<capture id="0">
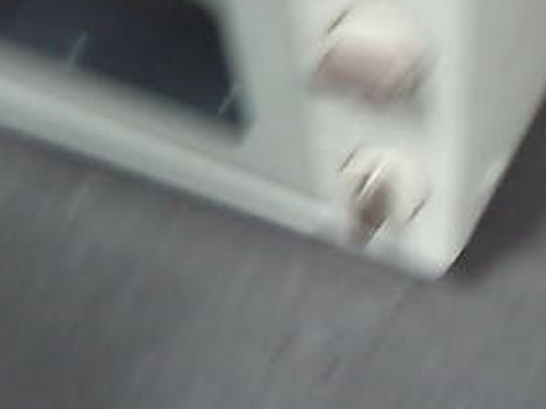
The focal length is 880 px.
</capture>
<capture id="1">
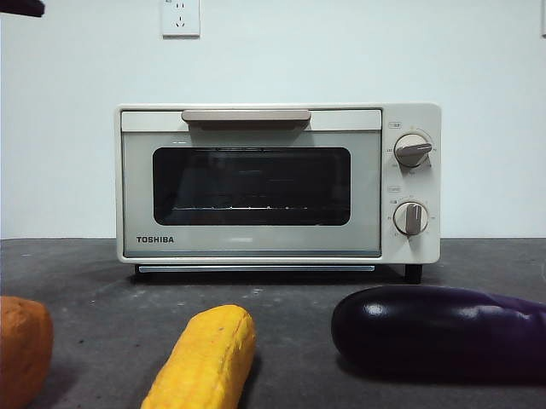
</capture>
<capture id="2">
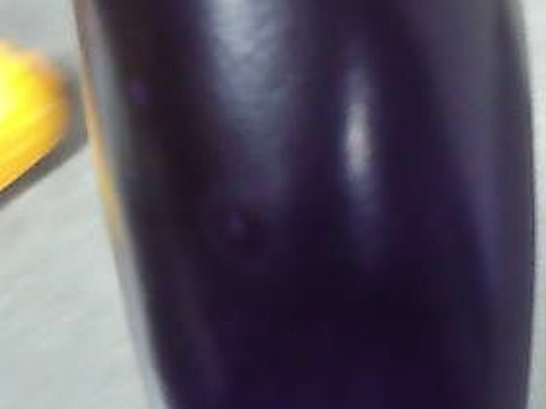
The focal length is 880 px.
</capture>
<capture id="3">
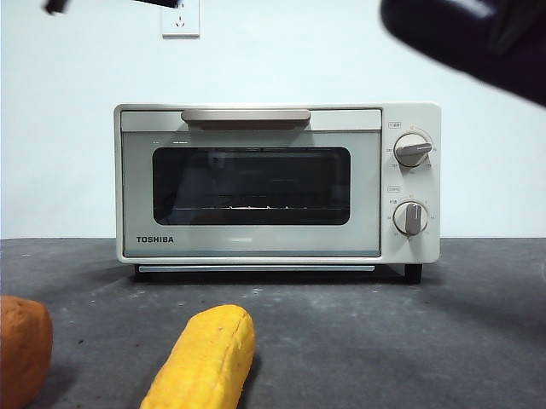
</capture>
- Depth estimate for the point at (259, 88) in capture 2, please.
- 7.1 centimetres.
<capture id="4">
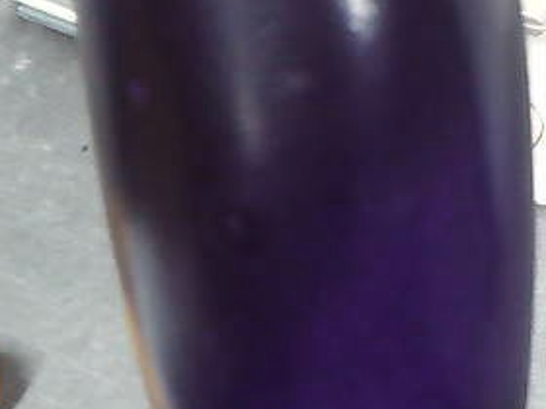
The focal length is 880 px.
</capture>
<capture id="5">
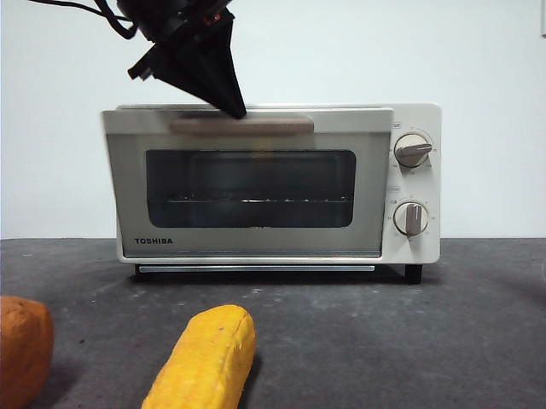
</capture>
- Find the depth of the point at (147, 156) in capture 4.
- 7.9 centimetres.
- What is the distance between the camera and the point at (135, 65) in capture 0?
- 39.5 centimetres.
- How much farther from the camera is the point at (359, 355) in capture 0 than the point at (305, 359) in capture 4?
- 32.2 centimetres.
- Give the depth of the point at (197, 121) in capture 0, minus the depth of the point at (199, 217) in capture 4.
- 32.6 centimetres.
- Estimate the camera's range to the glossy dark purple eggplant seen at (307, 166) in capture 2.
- 7.2 centimetres.
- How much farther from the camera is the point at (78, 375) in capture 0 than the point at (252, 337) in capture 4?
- 33.0 centimetres.
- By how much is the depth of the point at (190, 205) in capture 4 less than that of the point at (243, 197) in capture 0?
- 35.4 centimetres.
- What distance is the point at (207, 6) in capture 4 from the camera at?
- 7.1 centimetres.
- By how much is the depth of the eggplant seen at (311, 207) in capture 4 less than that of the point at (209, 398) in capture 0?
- 32.2 centimetres.
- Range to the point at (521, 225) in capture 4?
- 8.6 centimetres.
